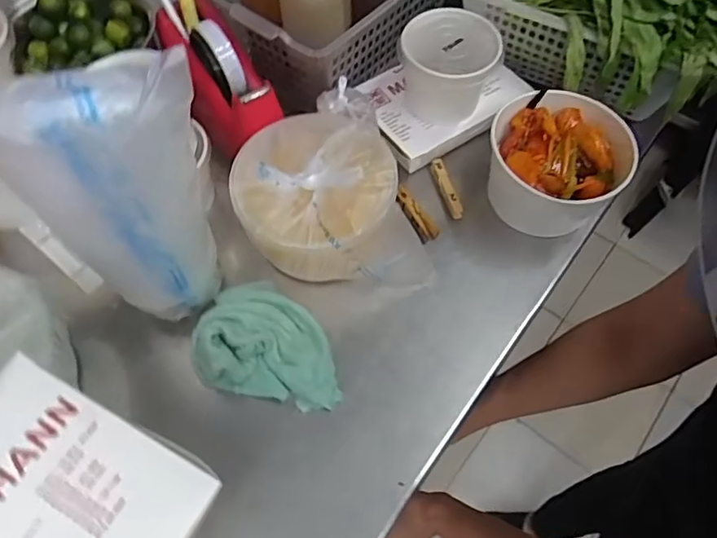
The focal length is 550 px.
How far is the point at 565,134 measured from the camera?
547 millimetres

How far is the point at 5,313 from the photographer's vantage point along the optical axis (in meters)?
0.425

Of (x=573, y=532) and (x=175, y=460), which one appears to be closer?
(x=175, y=460)

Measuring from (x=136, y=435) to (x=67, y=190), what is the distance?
0.162 m

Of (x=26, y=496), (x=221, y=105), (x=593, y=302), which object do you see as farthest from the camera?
(x=593, y=302)

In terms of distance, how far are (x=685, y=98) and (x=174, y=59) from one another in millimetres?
500

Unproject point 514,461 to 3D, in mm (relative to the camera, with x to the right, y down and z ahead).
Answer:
(373, 460, 1321)

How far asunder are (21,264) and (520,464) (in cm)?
114.0

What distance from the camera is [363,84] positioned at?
2.043ft

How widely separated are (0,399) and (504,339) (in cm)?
39.2

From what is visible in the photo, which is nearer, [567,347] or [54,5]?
[567,347]

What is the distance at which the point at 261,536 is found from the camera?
0.445 meters

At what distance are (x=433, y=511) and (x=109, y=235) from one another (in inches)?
15.79

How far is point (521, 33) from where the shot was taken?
60.2 centimetres

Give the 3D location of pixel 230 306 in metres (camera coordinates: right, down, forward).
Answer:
(-0.117, 0.035, 0.506)

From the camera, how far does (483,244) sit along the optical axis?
569 millimetres

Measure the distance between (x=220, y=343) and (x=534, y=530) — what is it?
885 millimetres

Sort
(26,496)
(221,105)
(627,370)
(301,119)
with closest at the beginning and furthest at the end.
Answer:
1. (26,496)
2. (627,370)
3. (301,119)
4. (221,105)

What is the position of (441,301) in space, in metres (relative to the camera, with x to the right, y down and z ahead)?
(0.080, 0.031, 0.532)

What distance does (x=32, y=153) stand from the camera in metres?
0.326

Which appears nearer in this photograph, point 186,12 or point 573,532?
point 186,12

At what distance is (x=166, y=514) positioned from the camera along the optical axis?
11.82 inches

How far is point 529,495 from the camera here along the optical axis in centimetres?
129.0
